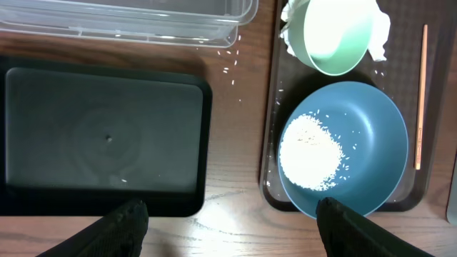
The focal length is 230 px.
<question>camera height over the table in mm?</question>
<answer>about 333 mm</answer>
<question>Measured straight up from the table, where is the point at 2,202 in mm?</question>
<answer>about 18 mm</answer>
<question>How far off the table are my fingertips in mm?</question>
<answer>about 243 mm</answer>
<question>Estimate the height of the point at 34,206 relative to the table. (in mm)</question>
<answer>about 17 mm</answer>
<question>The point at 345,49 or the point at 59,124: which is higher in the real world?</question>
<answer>the point at 345,49</answer>
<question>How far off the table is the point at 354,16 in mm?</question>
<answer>about 30 mm</answer>
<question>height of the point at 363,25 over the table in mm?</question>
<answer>about 37 mm</answer>
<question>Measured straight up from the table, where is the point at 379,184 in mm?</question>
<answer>about 35 mm</answer>
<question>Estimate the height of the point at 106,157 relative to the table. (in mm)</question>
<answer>about 0 mm</answer>
